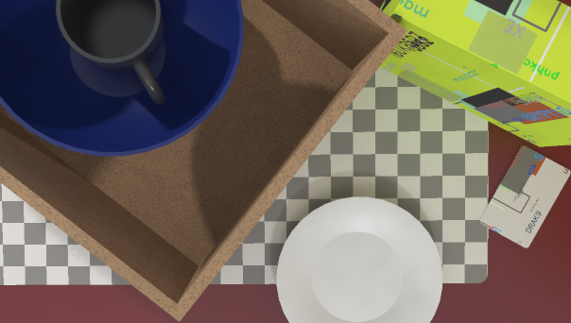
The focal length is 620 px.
Operator: The plate located at (359, 279) is less than 300 millimetres from camera, true? (yes/no)
Robot: no
Operator: For this image, is the mug located at (112, 18) less than 1000 millimetres away from the camera? (yes/no)
Robot: yes
Operator: What's the range from the camera to the bowl located at (88, 90), in millimeters?
Robot: approx. 502 millimetres
Operator: Work out whether point (362, 20) or the card located at (525, 196) is the more distant one.
Robot: the card located at (525, 196)
